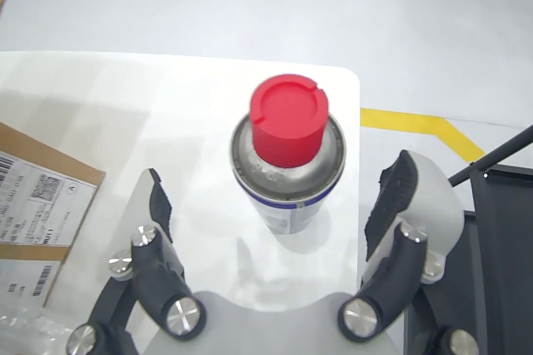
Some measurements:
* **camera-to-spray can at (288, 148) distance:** 10 centimeters
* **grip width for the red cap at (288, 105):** 3 centimeters
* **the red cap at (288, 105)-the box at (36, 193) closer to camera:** the red cap
